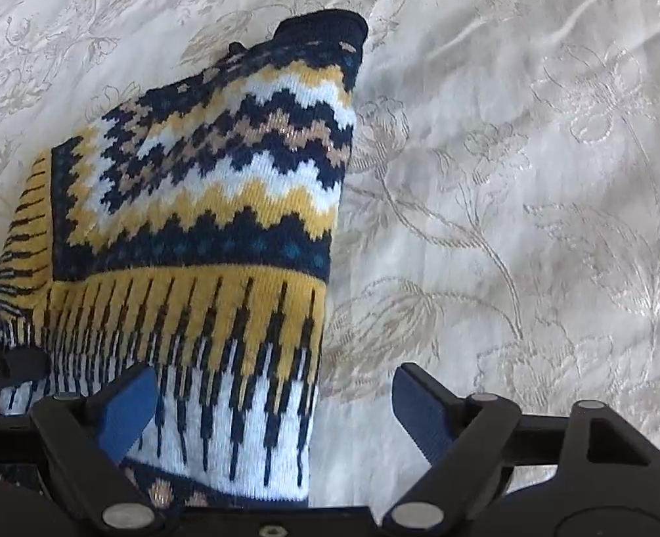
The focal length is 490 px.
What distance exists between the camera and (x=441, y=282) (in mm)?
209

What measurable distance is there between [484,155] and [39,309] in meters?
0.255

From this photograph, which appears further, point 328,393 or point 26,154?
point 26,154

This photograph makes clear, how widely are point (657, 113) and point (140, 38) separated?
381 millimetres

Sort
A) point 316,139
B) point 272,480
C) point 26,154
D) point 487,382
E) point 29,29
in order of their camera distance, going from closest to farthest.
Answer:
point 272,480 < point 487,382 < point 316,139 < point 26,154 < point 29,29

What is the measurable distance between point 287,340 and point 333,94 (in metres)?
0.117

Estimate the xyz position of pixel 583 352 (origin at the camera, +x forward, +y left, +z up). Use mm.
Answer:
(178, -104, -34)

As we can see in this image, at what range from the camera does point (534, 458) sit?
8.7 cm

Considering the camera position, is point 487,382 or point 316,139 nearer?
point 487,382

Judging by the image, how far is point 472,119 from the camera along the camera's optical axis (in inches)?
9.23

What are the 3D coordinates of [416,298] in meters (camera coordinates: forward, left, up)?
(0.209, -0.037, -0.013)

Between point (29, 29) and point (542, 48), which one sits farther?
point (29, 29)

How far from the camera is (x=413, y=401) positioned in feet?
0.383

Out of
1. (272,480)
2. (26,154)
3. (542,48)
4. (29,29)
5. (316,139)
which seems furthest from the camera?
(29,29)

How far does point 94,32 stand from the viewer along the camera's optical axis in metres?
0.395

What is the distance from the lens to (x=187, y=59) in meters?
0.323

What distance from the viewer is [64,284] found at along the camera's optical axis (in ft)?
0.806

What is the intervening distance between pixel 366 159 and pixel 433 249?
6.2cm

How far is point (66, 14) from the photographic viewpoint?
0.448 m

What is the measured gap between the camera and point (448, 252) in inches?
8.39

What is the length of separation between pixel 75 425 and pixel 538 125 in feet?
0.758

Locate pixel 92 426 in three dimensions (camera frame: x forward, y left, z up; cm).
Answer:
(8.9, 4.8, -3.3)

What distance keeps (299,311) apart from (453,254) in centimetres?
7.6
